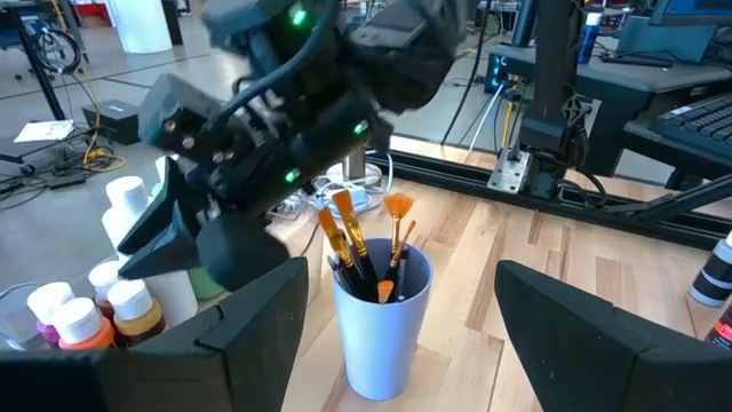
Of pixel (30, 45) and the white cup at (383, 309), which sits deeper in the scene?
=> pixel (30, 45)
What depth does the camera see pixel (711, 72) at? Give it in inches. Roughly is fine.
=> 32
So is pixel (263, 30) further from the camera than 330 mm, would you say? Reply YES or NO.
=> NO.
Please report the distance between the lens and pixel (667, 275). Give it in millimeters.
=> 464
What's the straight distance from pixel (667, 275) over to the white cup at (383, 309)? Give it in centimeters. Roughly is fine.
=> 42
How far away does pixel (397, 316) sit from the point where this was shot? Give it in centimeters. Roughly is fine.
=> 26
